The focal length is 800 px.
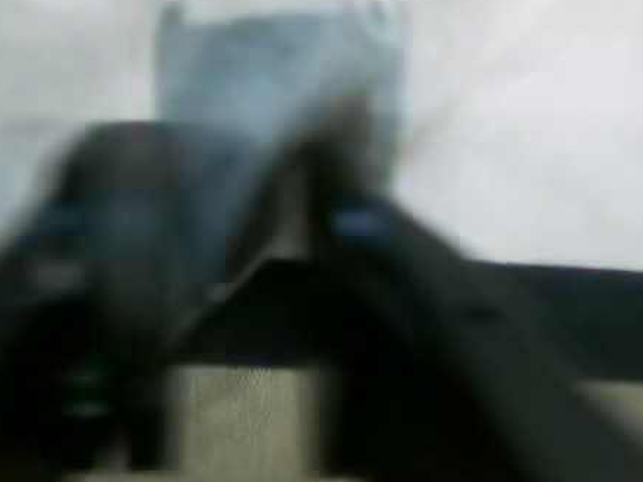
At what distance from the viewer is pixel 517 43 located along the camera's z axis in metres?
0.120

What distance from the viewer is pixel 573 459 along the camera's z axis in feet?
0.219

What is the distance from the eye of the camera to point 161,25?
0.349 ft

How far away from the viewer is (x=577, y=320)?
0.146 metres

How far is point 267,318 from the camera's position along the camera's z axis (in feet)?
0.428

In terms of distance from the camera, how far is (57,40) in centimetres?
10.6

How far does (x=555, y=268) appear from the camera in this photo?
14.1cm

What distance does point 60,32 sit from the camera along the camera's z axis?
0.106 m

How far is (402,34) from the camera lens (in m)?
0.111
